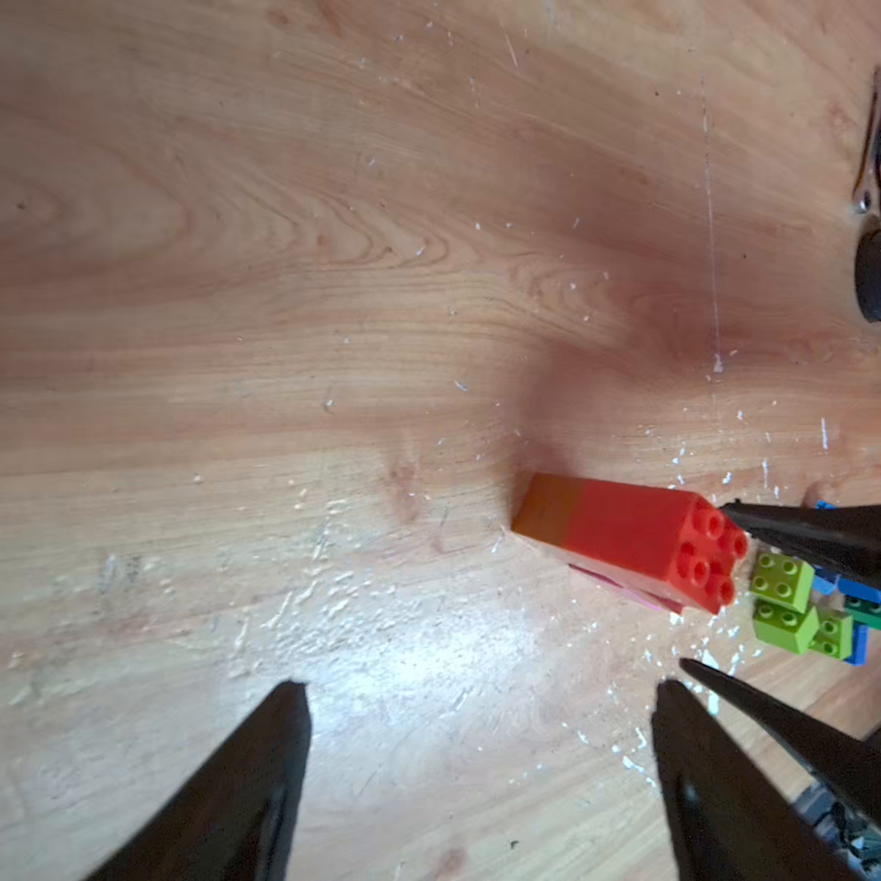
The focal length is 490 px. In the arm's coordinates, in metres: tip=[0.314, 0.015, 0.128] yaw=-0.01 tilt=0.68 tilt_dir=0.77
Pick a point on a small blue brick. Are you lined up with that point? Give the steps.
Small blue brick: at (859, 631)
Where the gripper would land if lowered vertically: (333, 561)
Offset right in the picture: about 0.406 m
Offset up in the picture: about -0.104 m
Picture right, in the arm's axes = (cos(yaw), sin(yaw)) = (cos(-0.01), sin(-0.01)) = (1.000, -0.010)
Picture up, in the arm's axes = (-sin(yaw), cos(yaw)) = (0.010, 1.000)
Move = offset right * picture right + offset up * picture up = 0.406 * (1.000, -0.010) + (-0.104) * (0.010, 1.000) = (0.405, -0.108) m
Target = tip + move = (0.314, 0.015) + (0.405, -0.108) = (0.719, -0.093) m
Length of the move = sqrt(0.405^2 + (-0.108)^2) = 0.419 m
Lined up (within 0.02 m)? 0.419 >= 0.02, so no
